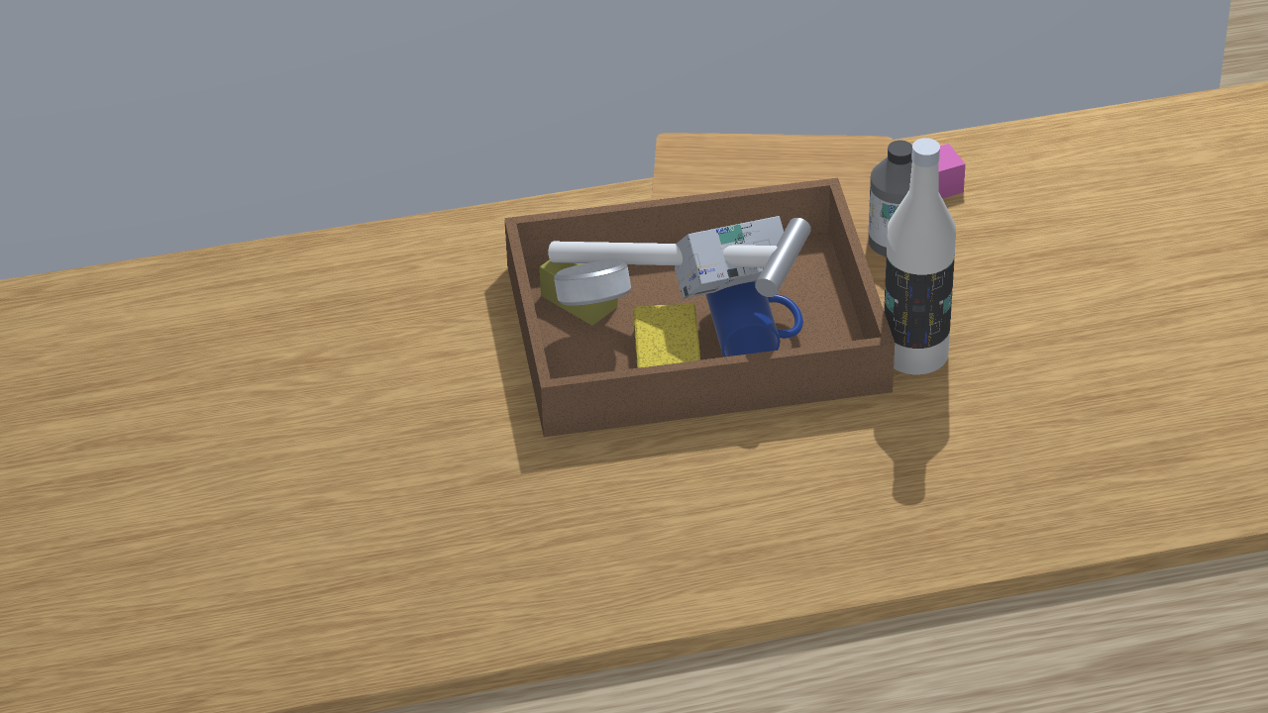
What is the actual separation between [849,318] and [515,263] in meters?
0.393

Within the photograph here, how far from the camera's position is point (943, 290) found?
139.57 inches

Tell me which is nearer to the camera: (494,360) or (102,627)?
(102,627)

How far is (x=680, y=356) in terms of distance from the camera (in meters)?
3.589

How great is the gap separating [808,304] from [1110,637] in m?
1.091

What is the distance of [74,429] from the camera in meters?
3.581

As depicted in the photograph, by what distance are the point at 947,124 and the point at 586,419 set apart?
108.1 cm

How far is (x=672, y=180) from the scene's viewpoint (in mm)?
3888

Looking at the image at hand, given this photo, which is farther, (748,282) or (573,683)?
(573,683)

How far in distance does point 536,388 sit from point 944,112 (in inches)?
42.07

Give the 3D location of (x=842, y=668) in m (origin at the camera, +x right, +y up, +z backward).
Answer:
(0.298, -0.447, -4.533)

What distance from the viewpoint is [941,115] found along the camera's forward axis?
441.2 centimetres

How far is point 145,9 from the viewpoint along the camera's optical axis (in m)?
4.004

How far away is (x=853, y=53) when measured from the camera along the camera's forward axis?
430.6 cm

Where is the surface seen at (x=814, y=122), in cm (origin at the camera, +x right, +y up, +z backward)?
(24.9, 32.3, -437.0)

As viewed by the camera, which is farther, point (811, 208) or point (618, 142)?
point (618, 142)

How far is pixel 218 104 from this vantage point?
4126 mm
